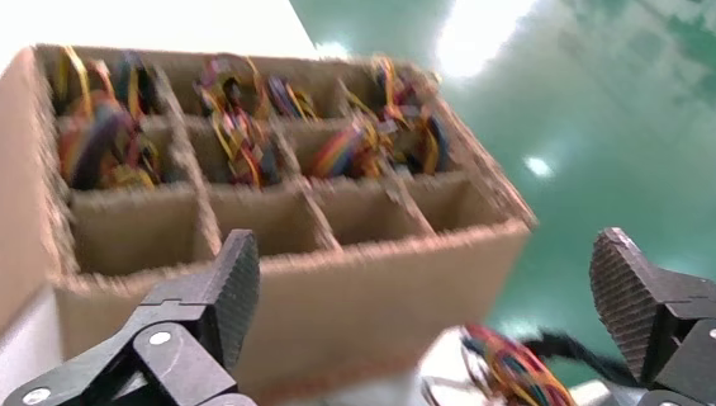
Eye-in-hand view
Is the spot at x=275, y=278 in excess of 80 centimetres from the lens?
no
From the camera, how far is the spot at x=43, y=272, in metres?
0.331
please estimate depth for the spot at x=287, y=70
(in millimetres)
589
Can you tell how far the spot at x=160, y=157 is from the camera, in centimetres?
48.0
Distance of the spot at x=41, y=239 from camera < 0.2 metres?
no
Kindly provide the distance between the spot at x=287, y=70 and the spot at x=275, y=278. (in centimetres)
27.7
